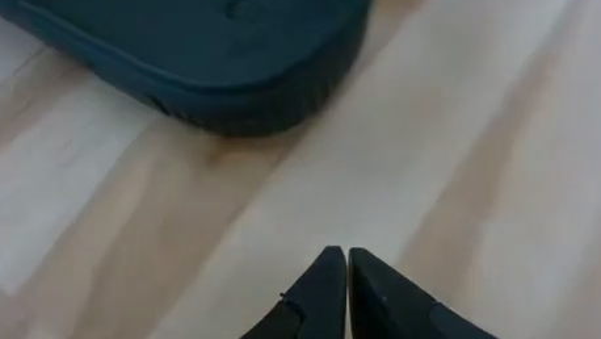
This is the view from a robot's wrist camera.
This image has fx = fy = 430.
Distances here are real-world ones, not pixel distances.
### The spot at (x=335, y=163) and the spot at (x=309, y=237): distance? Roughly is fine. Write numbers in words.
one inch

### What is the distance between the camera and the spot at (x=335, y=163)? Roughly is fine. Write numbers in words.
five inches

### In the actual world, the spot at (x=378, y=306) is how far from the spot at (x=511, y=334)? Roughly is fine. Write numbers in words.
three inches

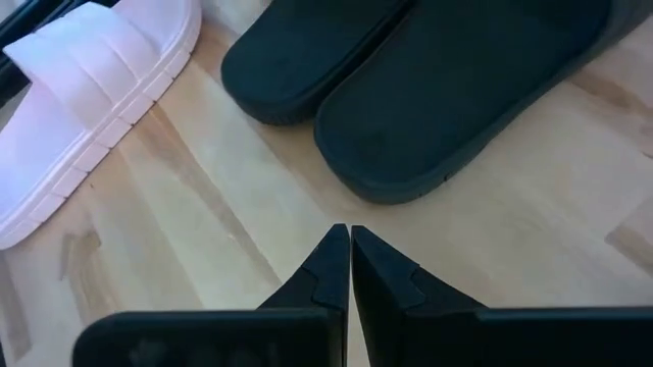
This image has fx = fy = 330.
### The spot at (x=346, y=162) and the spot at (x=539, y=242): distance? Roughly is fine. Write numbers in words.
four inches

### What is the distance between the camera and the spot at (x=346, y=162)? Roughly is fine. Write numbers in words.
seven inches

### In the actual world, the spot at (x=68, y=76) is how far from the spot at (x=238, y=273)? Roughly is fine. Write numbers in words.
seven inches

